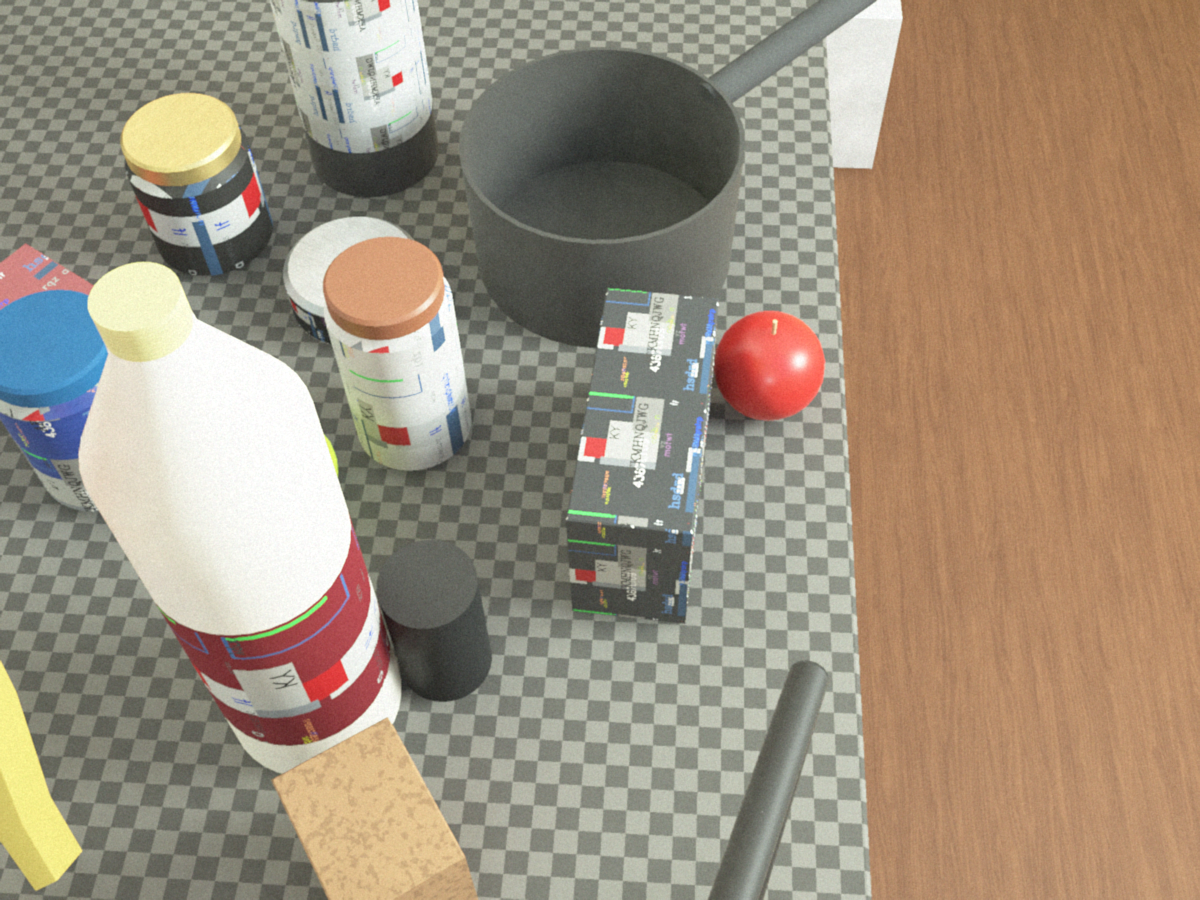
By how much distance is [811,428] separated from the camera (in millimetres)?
782

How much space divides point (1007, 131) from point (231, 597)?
73.74 inches

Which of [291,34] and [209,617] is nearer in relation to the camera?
[209,617]

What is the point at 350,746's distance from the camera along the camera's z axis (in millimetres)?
574

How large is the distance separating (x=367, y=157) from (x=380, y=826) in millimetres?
474

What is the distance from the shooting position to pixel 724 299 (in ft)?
2.76

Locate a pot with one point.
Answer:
(614, 174)

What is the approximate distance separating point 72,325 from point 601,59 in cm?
36.3

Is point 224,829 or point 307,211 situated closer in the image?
point 224,829

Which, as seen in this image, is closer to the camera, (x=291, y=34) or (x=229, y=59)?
(x=291, y=34)

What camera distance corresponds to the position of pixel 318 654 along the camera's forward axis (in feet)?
1.88

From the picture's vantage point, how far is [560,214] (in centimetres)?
88.0

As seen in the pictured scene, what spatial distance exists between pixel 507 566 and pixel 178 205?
0.30 metres

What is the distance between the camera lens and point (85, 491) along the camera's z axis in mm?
734

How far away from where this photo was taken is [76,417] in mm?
684

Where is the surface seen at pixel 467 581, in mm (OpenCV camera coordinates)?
(-63, 63, 633)

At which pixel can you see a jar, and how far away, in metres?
[398,351], 0.676 metres

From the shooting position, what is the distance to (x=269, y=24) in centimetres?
100.6

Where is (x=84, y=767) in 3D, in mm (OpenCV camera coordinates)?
(-260, 160, 670)
